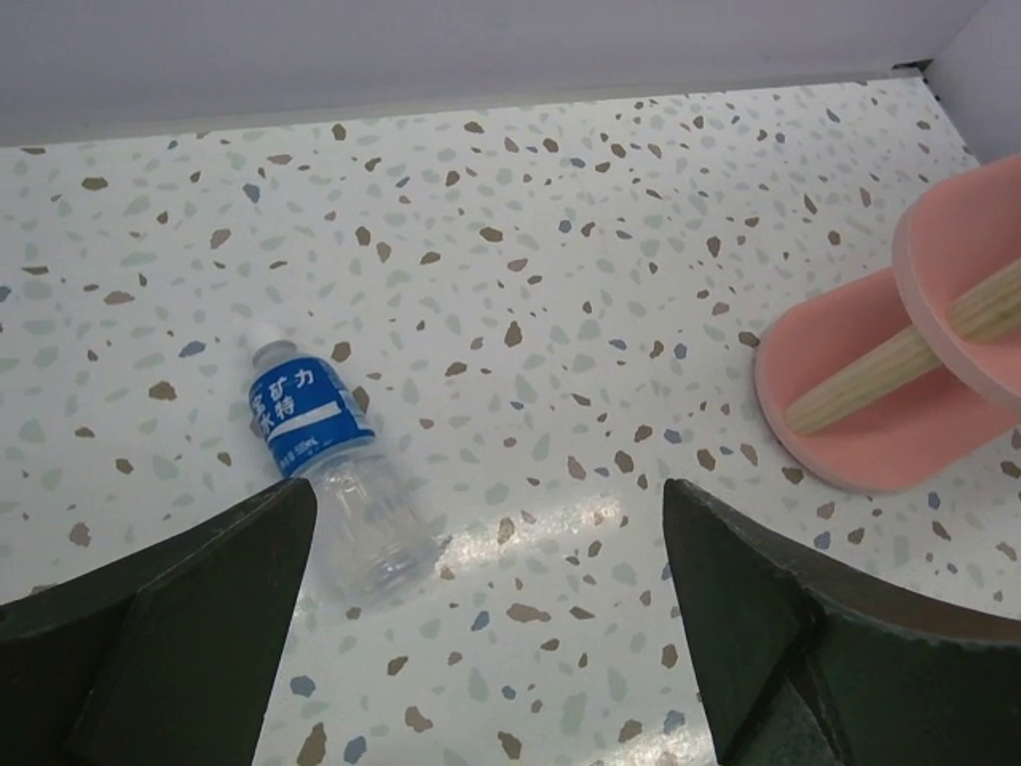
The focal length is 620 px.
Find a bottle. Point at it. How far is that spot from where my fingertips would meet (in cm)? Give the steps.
Where the fingertips would meet: at (486, 491), depth ≈ 14.8 cm
Bottle: at (374, 546), depth ≈ 42.8 cm
Ahead = object depth − fingertip depth = 42.8 − 14.8 = 28.0 cm
Right of the fingertips ≈ -9.3 cm
Down from the fingertips ≈ 8.5 cm
Straight-line distance = √(ahead² + right² + down²) = √(28.0² + (-9.3)² + 8.5²) = 30.7 cm
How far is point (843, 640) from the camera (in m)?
0.068
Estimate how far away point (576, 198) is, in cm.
59.6
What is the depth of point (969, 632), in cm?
6.1
